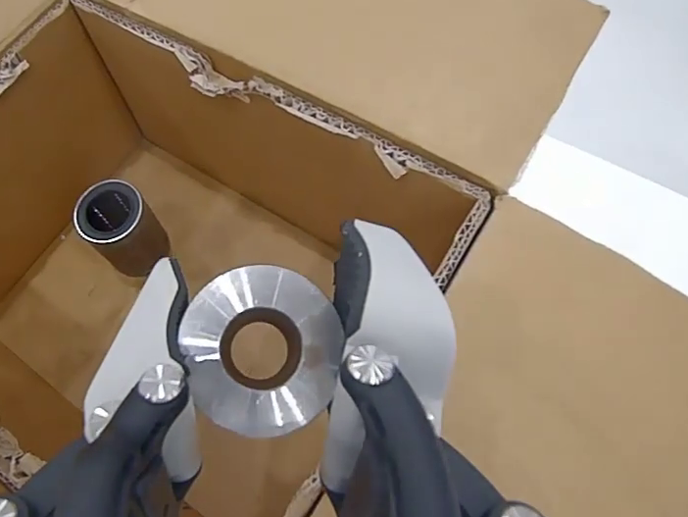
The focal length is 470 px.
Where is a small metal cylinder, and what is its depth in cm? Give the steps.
Location: (116, 219)
Opposite edges: (98, 251), (145, 204)
Size in the image = √((145 - 98)² + (251 - 204)²) = 66 px
True size ≈ 4.7 cm
Depth = focal length × true size / size in the image = 470 × 4.7 / 66 = 33.5 cm
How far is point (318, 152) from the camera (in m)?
0.276
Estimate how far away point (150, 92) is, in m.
0.347
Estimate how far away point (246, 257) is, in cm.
38.4
